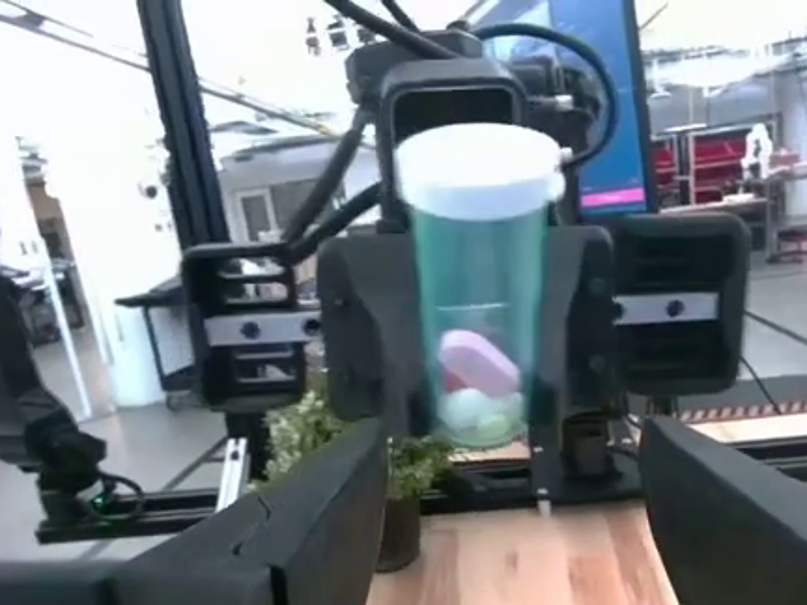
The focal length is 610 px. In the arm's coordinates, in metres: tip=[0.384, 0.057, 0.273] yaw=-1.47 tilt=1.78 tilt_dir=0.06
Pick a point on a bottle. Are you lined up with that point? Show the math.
Bottle: pixel (482, 320)
Spot straight below the gripper: (518, 440)
Error right in the image ~ -0.004 m
Error up in the image ~ 0.014 m
Image right, in the arm's axes = (cos(yaw), sin(yaw)) = (cos(-1.47), sin(-1.47)) = (0.101, -0.995)
Image up, in the arm's axes = (-sin(yaw), cos(yaw)) = (0.995, 0.101)
Move = error right * image right + error up * image up = -0.004 * (0.101, -0.995) + 0.014 * (0.995, 0.101) = (0.014, 0.005) m
Goal = tip + move = (0.384, 0.057) + (0.014, 0.005) = (0.398, 0.062) m
Distance to move = sqrt(0.014**2 + 0.005**2) = 0.015 m
Lined up (within 0.02 m)? 0.015 < 0.02, so yes
